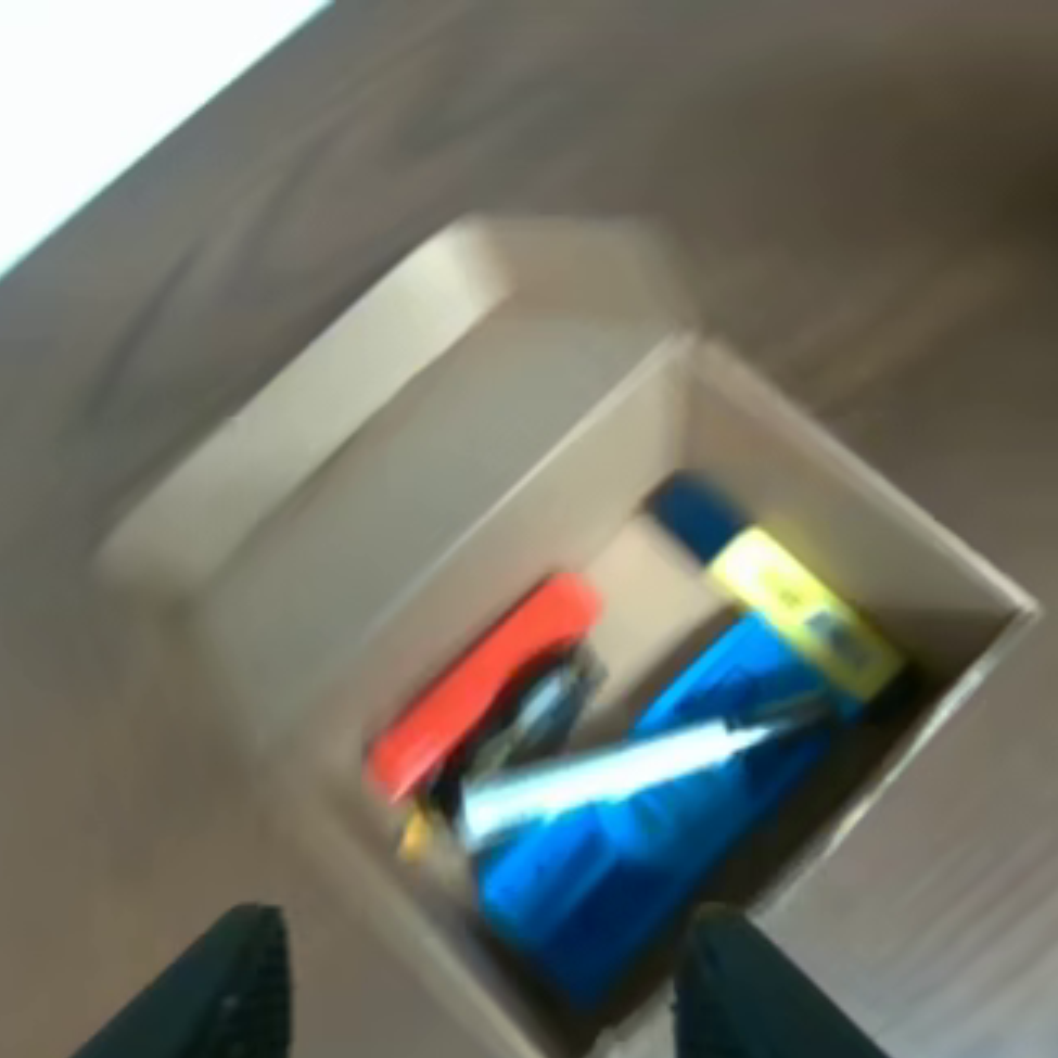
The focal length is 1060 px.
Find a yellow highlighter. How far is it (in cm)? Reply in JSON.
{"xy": [750, 564], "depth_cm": 39.5}
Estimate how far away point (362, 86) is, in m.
0.52
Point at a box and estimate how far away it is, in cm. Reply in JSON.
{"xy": [434, 470], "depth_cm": 37.1}
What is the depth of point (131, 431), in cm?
47.7
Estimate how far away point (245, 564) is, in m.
0.41
